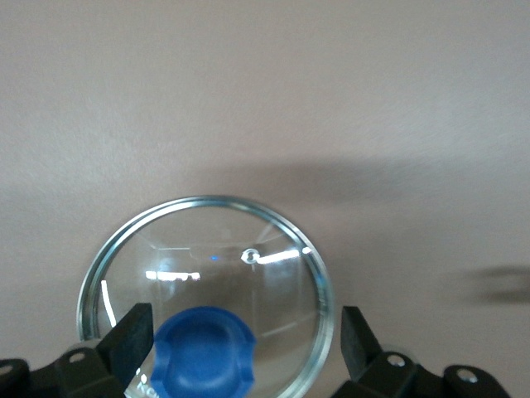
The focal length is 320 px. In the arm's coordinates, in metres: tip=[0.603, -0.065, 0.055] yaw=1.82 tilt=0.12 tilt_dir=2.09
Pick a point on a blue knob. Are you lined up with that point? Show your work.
Blue knob: at (203, 352)
Where the gripper would land: (243, 286)
Offset right in the image ≈ -0.024 m
Offset up in the image ≈ -0.019 m
Image right, in the arm's axes = (cos(yaw), sin(yaw)) = (cos(1.82), sin(1.82)) = (-0.247, 0.969)
Image up, in the arm's axes = (-sin(yaw), cos(yaw)) = (-0.969, -0.247)
Move = offset right × image right + offset up × image up = -0.024 × (-0.247, 0.969) + (-0.019) × (-0.969, -0.247) = (0.024, -0.019) m
Target = tip + move = (0.603, -0.065) + (0.024, -0.019) = (0.627, -0.084) m
Length of the move = √(0.024² + (-0.019)²) = 0.031 m
Lined up (within 0.02 m)? 0.031 ≥ 0.02, so no
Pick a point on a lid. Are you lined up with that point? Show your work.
Lid: at (208, 281)
Where the gripper would land: (243, 286)
Offset right in the image ≈ -0.024 m
Offset up in the image ≈ 0.005 m
Image right, in the arm's axes = (cos(yaw), sin(yaw)) = (cos(1.82), sin(1.82)) = (-0.247, 0.969)
Image up, in the arm's axes = (-sin(yaw), cos(yaw)) = (-0.969, -0.247)
Move = offset right × image right + offset up × image up = -0.024 × (-0.247, 0.969) + 0.005 × (-0.969, -0.247) = (0.001, -0.024) m
Target = tip + move = (0.603, -0.065) + (0.001, -0.024) = (0.604, -0.089) m
Length of the move = √(0.001² + (-0.024)²) = 0.024 m
Lined up (within 0.02 m)? 0.024 ≥ 0.02, so no
